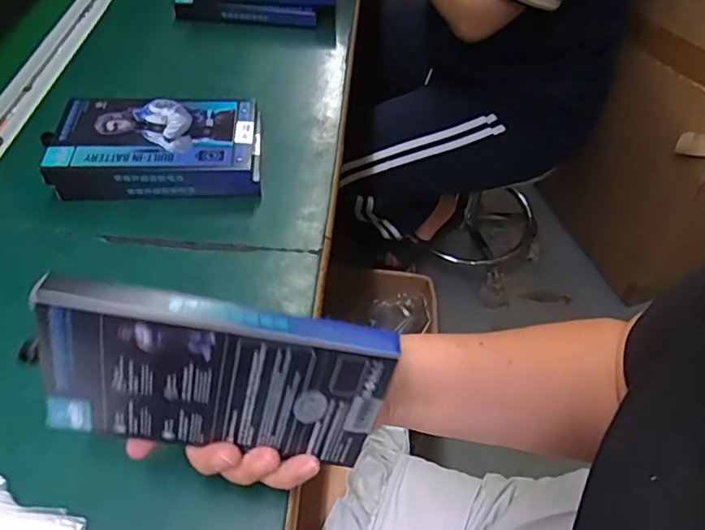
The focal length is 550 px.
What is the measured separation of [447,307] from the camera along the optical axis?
4.522 feet

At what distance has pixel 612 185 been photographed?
1050mm

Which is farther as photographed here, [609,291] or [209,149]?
[609,291]

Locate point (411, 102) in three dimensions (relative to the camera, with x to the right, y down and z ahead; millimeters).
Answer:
(102, -282, 961)

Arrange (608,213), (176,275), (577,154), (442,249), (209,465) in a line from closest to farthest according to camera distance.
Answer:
1. (209,465)
2. (176,275)
3. (577,154)
4. (608,213)
5. (442,249)

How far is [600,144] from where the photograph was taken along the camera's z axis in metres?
0.99

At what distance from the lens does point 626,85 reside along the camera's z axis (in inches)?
36.25

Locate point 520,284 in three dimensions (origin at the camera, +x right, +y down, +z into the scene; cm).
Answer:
(39.7, 4.5, 130.9)

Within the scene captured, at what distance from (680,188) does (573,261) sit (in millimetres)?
369

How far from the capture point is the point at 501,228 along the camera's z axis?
1.38 meters

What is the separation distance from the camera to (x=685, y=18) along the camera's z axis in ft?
2.78

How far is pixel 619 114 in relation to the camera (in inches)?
37.46

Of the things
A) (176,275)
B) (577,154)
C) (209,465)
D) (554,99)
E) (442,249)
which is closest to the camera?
(209,465)

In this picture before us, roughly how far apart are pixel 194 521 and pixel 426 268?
3.419 feet

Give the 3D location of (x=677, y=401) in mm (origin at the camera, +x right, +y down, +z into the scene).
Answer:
(121, 50, 205)

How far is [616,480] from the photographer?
213mm

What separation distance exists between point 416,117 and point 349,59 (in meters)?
0.34

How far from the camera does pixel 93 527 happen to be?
303 millimetres

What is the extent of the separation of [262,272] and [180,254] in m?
0.07

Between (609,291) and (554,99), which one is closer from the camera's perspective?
(554,99)

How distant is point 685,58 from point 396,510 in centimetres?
85.5

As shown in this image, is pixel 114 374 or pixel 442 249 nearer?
pixel 114 374

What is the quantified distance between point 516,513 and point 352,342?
0.835 feet
